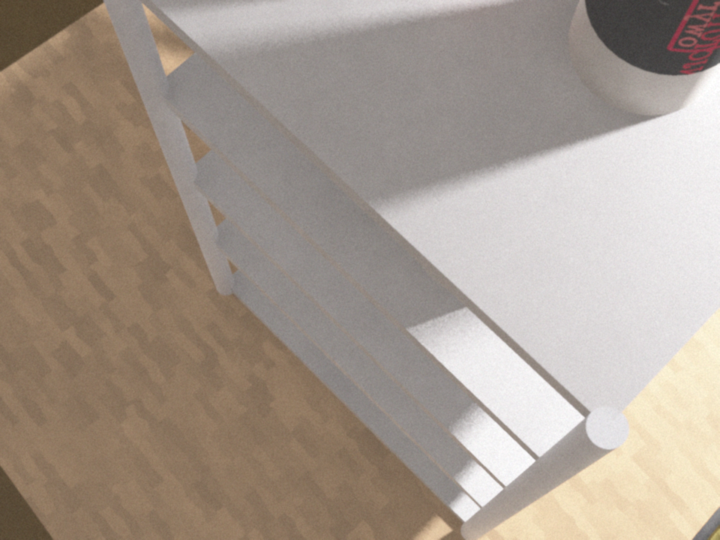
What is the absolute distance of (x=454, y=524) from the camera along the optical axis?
1.002 meters

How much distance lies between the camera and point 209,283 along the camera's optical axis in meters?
1.073

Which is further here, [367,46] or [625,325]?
[367,46]

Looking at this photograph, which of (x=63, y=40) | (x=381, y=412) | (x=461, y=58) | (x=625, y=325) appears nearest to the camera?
(x=625, y=325)

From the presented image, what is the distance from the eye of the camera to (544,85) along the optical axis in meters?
0.526

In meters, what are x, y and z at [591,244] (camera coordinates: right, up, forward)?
(0.108, 0.012, 0.500)

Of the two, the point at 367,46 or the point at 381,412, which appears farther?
the point at 381,412

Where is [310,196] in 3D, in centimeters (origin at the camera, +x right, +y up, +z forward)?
(-3.0, 4.4, 65.2)

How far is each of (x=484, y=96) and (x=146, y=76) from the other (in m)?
0.224

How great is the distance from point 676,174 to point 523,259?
0.284ft

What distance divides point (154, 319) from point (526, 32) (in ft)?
2.040

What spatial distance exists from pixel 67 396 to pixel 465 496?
0.392 m

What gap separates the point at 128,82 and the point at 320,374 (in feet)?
1.251

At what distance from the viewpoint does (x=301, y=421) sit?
3.381 ft

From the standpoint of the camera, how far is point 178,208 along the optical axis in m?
1.098

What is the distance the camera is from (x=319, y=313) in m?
0.910

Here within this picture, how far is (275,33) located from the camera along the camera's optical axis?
533 mm

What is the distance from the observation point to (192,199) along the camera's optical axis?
2.714ft

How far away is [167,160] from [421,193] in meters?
0.307

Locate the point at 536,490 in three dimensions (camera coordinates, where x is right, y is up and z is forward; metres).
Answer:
(0.103, -0.129, 0.627)

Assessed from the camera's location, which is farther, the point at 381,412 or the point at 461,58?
the point at 381,412

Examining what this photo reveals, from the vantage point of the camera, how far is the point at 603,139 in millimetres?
517

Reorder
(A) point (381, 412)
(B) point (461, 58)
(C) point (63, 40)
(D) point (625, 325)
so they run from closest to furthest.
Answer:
(D) point (625, 325) < (B) point (461, 58) < (A) point (381, 412) < (C) point (63, 40)
